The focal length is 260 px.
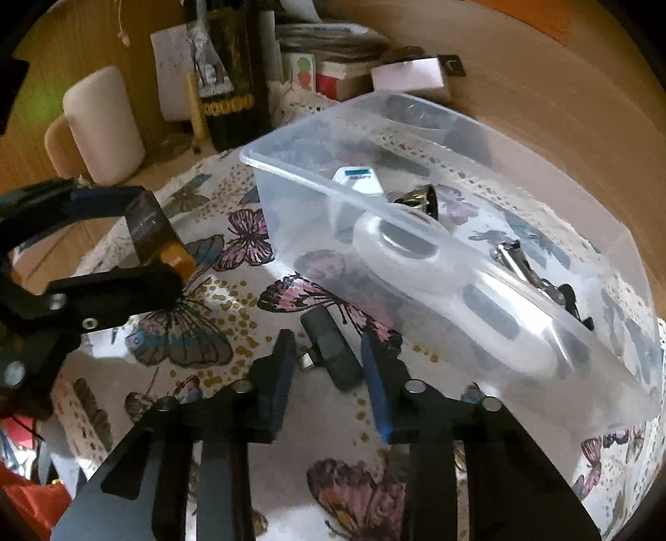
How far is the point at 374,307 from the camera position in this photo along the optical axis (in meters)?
0.13

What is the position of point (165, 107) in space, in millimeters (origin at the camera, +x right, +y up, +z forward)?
(-231, 241, 254)

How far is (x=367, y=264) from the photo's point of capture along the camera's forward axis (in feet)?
0.35

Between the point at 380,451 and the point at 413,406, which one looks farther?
the point at 380,451

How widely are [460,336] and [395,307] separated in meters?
0.04

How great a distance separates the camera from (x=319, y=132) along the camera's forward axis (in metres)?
0.13

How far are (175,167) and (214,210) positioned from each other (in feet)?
0.43

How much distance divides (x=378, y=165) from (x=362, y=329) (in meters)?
0.16

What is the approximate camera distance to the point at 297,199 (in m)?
0.10

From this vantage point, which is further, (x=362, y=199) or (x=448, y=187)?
(x=448, y=187)

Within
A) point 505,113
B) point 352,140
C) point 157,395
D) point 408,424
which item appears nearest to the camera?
point 408,424

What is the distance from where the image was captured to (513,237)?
17.7cm

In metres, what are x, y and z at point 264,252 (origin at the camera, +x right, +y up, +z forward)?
(-0.039, 0.014, 0.158)

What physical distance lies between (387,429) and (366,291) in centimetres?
6.9

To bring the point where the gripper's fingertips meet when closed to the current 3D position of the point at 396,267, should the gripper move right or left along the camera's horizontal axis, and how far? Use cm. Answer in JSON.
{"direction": "right", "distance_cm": 2.8}

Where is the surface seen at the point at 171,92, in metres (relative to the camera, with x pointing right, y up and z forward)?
(-0.215, 0.253, 0.237)

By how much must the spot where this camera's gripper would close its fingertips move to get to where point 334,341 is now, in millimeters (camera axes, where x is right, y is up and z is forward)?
(3, 4, -6)

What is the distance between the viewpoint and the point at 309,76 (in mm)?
200

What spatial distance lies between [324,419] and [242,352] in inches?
2.08

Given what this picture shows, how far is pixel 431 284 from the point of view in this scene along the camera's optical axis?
0.334 feet

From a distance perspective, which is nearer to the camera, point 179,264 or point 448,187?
point 179,264

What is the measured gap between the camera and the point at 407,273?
103mm

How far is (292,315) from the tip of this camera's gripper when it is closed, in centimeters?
2.5

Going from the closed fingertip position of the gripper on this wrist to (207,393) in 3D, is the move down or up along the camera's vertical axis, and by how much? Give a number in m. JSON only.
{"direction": "down", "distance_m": 0.023}

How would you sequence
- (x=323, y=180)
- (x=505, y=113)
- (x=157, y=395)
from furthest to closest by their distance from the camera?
(x=505, y=113) > (x=157, y=395) > (x=323, y=180)

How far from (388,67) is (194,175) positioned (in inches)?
8.60

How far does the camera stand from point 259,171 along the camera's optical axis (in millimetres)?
99
